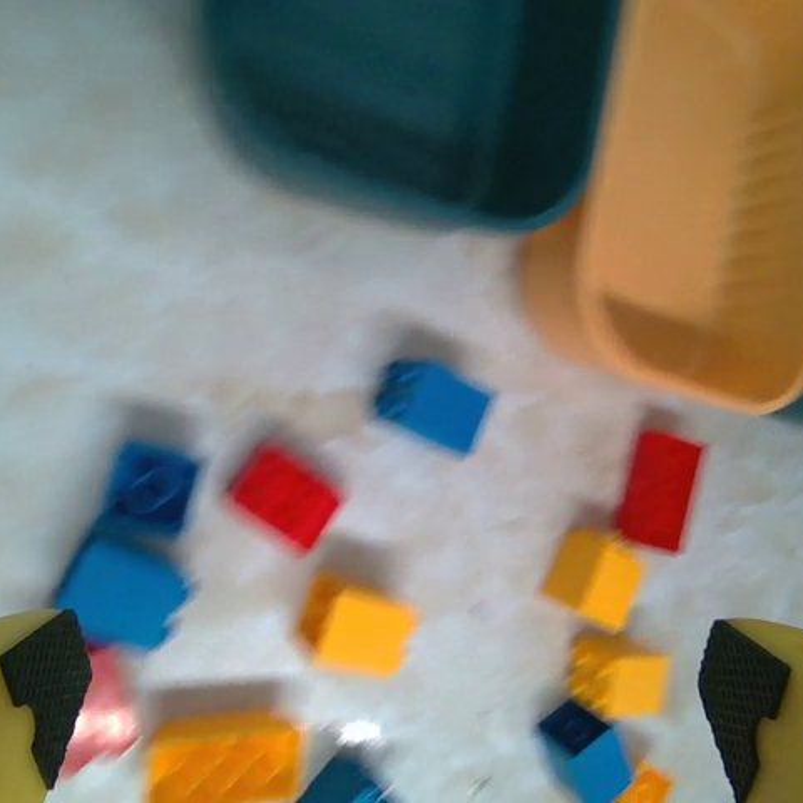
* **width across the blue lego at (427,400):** 3 cm
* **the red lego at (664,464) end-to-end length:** 6 cm
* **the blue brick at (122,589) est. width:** 4 cm
